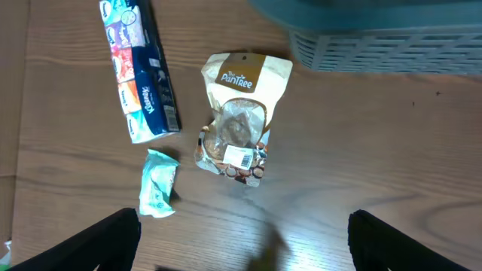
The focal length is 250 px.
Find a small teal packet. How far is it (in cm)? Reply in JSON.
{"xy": [161, 165], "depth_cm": 42.4}
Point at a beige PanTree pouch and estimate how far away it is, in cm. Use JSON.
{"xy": [246, 76], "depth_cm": 38.9}
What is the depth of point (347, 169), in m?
0.409
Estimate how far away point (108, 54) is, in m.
0.491
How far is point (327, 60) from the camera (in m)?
0.311
